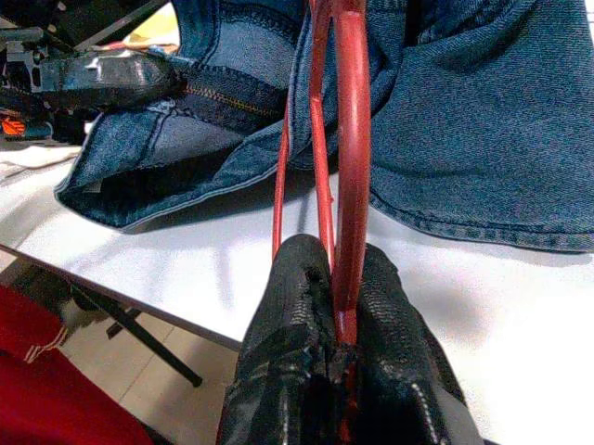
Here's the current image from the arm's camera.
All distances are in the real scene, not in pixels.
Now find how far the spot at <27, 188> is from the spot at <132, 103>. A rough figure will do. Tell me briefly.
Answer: ~0.30 m
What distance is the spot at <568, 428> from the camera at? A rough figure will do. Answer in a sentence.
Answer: The depth is 0.11 m.
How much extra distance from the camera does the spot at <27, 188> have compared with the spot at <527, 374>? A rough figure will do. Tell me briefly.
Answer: Close to 0.29 m.
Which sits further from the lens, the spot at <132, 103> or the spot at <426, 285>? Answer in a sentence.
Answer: The spot at <132, 103> is deeper.
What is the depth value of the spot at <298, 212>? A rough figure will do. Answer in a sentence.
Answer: It's roughly 0.23 m from the lens.
